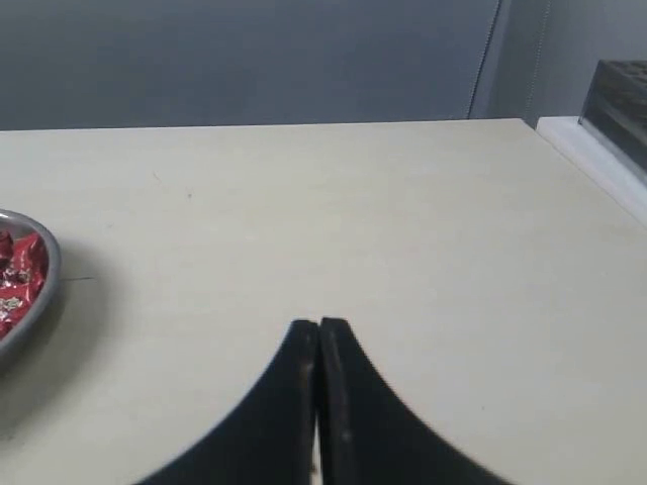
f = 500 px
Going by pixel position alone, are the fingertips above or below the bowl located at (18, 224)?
below

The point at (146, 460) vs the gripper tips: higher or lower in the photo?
lower

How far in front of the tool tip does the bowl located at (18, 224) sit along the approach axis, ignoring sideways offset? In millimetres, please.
283

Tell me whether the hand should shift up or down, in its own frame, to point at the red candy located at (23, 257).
down

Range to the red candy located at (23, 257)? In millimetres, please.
386

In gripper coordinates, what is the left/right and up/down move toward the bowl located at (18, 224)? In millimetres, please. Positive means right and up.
-242, -73

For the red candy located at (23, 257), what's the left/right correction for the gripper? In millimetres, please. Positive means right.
-225

